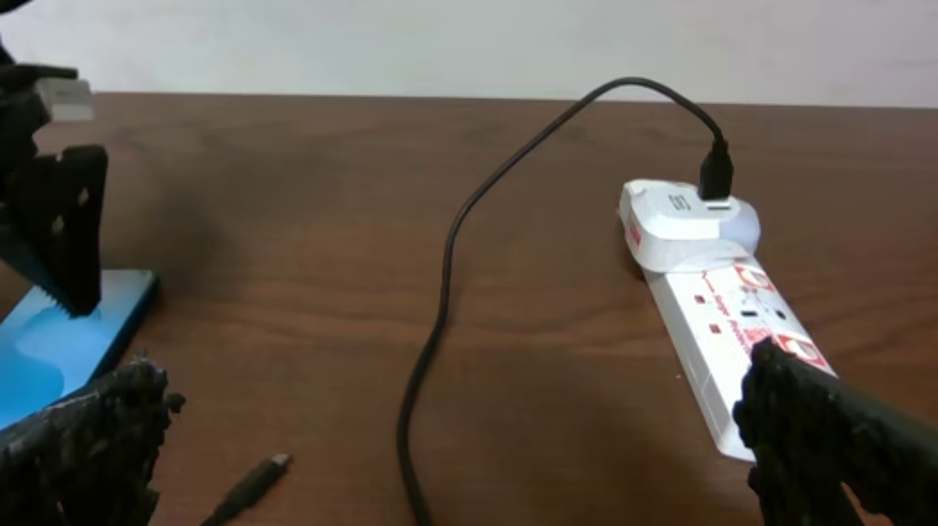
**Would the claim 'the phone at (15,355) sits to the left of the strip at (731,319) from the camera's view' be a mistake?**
no

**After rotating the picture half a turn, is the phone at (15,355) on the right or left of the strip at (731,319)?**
right

